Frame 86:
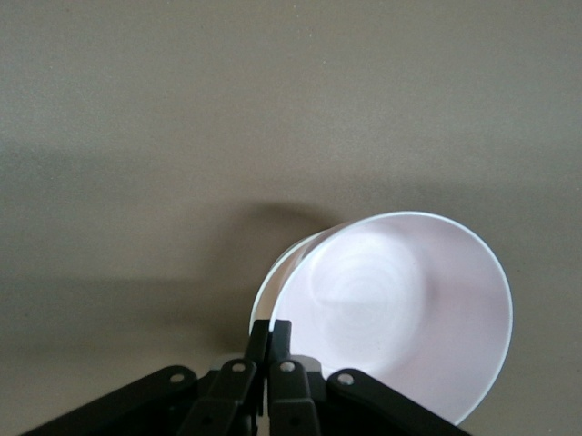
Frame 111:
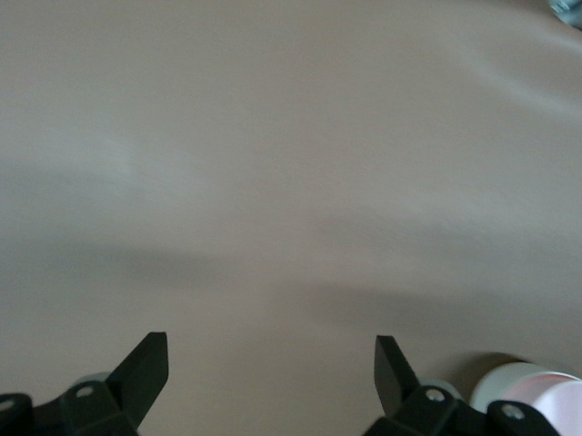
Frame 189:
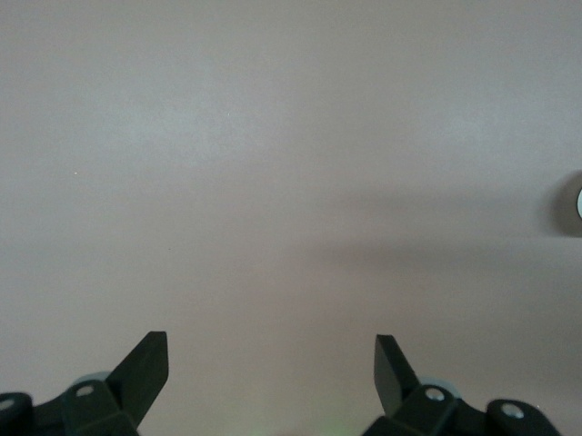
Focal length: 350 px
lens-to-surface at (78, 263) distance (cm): 63.0
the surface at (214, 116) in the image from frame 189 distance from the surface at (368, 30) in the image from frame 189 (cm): 28.5
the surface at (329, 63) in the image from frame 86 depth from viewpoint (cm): 21.3
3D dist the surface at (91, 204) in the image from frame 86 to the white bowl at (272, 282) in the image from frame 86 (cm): 11.2
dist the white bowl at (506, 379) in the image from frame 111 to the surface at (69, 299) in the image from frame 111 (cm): 42.4
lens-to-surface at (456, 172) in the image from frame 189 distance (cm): 59.8
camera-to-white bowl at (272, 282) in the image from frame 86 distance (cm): 20.9
